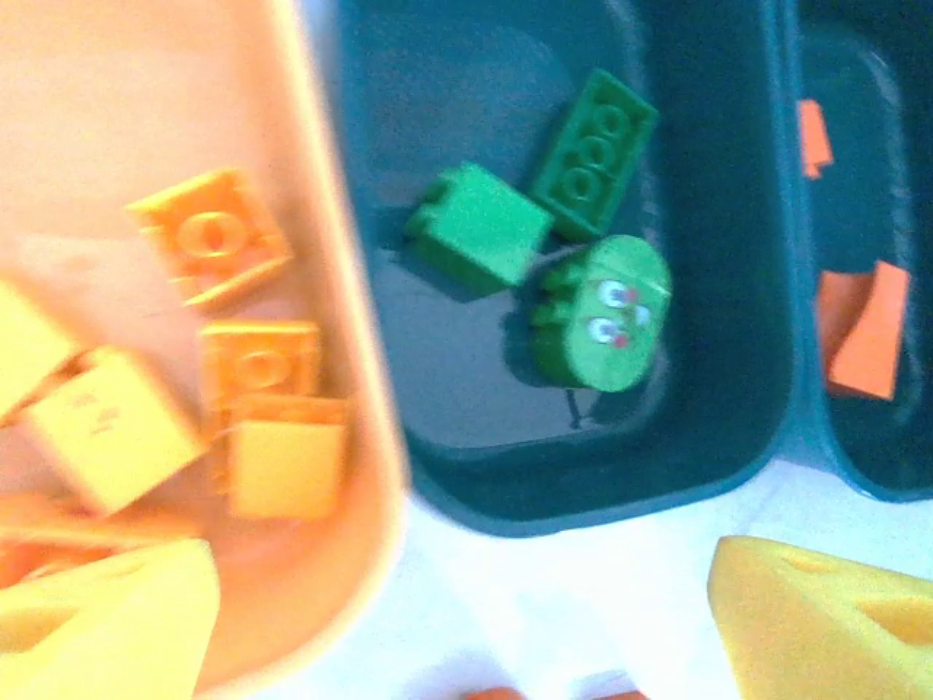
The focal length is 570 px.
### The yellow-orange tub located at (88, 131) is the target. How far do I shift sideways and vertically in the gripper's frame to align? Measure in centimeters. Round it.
To line the gripper up with the yellow-orange tub located at (88, 131) in its own frame, it should move 13 cm to the left and 5 cm up.

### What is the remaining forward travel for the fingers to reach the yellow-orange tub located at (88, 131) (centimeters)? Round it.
The yellow-orange tub located at (88, 131) is 14 cm ahead.

